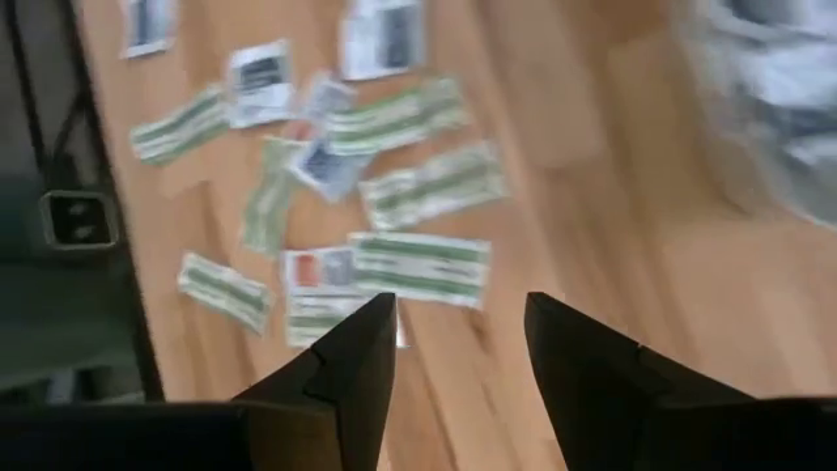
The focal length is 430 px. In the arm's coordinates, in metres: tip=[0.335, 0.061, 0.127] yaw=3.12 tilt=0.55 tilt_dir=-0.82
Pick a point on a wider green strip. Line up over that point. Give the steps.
Wider green strip: pixel (446, 287)
Spot straight below the gripper: (541, 274)
Gap right in the image ≈ -0.054 m
Gap up in the image ≈ -0.008 m
Image right, in the arm's axes = (cos(yaw), sin(yaw)) = (cos(3.12), sin(3.12)) = (-1.000, 0.022)
Image up, in the arm's axes = (-sin(yaw), cos(yaw)) = (-0.022, -1.000)
Move = gap right × image right + gap up × image up = -0.054 × (-1.000, 0.022) + (-0.008) × (-0.022, -1.000) = (0.054, 0.007) m
New position = tip + move = (0.335, 0.061) + (0.054, 0.007) = (0.389, 0.068) m
Length of the move = √(0.054² + 0.007²) = 0.054 m
Lined up already (within 0.02 m)? 0.054 ≥ 0.02, so no
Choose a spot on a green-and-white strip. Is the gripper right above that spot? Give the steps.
Green-and-white strip: pixel (425, 267)
Spot straight below the gripper: (541, 274)
Gap right in the image ≈ -0.067 m
Gap up in the image ≈ 0.003 m
Image right, in the arm's axes = (cos(yaw), sin(yaw)) = (cos(3.12), sin(3.12)) = (-1.000, 0.022)
Image up, in the arm's axes = (-sin(yaw), cos(yaw)) = (-0.022, -1.000)
Move = gap right × image right + gap up × image up = -0.067 × (-1.000, 0.022) + 0.003 × (-0.022, -1.000) = (0.067, -0.004) m
New position = tip + move = (0.335, 0.061) + (0.067, -0.004) = (0.402, 0.057) m
Length of the move = √(0.067² + (-0.004)²) = 0.067 m
Lined up (within 0.02 m)? 0.067 ≥ 0.02, so no
